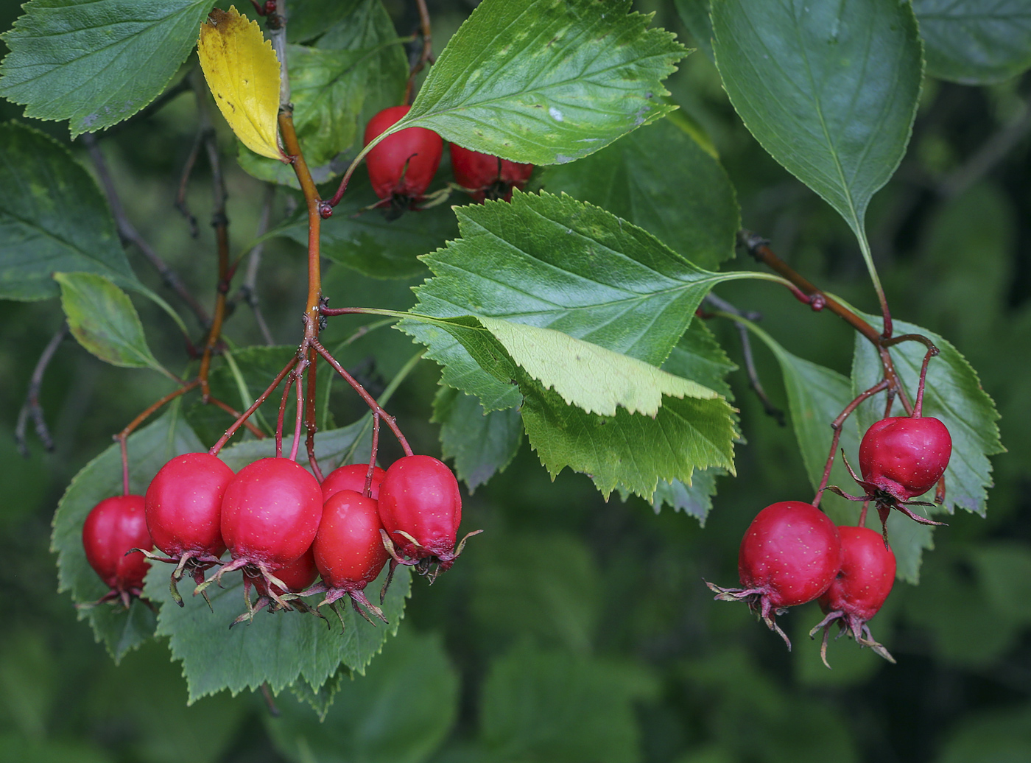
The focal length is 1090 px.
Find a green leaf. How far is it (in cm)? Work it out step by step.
Position in the image: (557, 283)
Opposite edges: (417, 290), (755, 275)
Size in pixels = √((755 − 417)² + (290 − 275)²) = 338 px
Real size ≈ 4.7 cm
Distance from the camera = focal length × real size / size in pixels = 1090 × 4.7 / 338 = 15.2 cm
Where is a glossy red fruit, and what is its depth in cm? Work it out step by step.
Position in the image: (785, 560)
Opposite edges: (752, 606), (821, 512)
Size in pixels = √((821 − 752)² + (606 − 512)²) = 117 px
Real size ≈ 1.5 cm
Distance from the camera = focal length × real size / size in pixels = 1090 × 1.5 / 117 = 14.0 cm
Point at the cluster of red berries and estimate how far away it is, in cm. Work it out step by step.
Position in the image: (278, 527)
Opposite edges: (82, 536), (460, 521)
Size in pixels = √((460 − 82)² + (536 − 521)²) = 378 px
Real size ≈ 4.5 cm
Distance from the camera = focal length × real size / size in pixels = 1090 × 4.5 / 378 = 13.0 cm
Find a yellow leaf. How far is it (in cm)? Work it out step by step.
Position in the image: (242, 77)
Opposite edges: (218, 8), (270, 157)
Size in pixels = √((270 − 218)² + (157 − 8)²) = 158 px
Real size ≈ 2.1 cm
Distance from the camera = focal length × real size / size in pixels = 1090 × 2.1 / 158 = 14.5 cm
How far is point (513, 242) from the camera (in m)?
0.15
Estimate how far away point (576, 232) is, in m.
0.15
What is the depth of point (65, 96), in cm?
15.5
